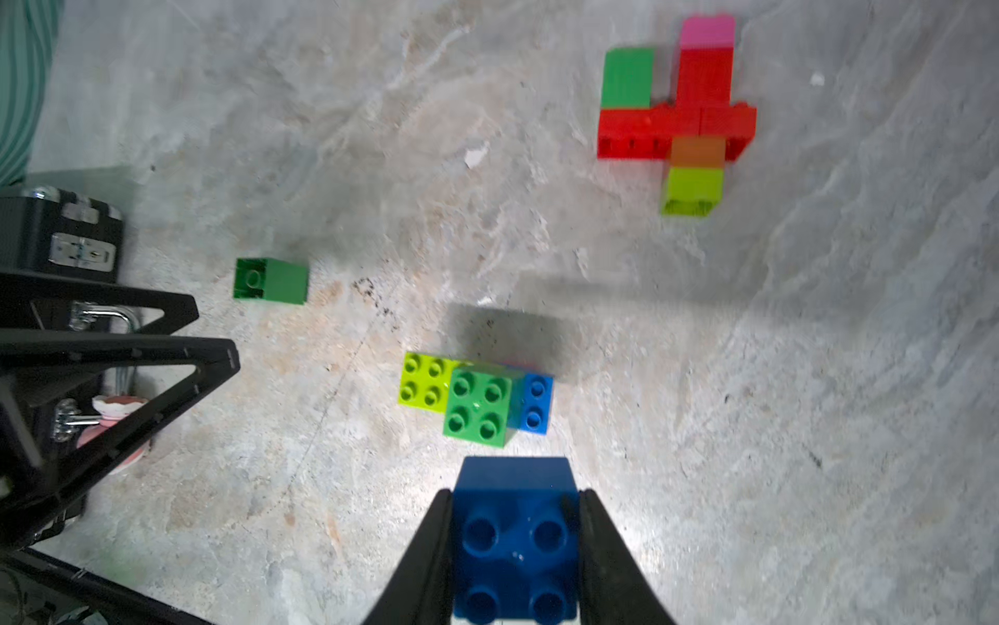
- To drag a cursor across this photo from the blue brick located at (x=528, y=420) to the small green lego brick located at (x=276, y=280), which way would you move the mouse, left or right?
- Left
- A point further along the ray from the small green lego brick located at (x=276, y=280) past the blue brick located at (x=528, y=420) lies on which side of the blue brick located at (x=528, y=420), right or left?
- Right
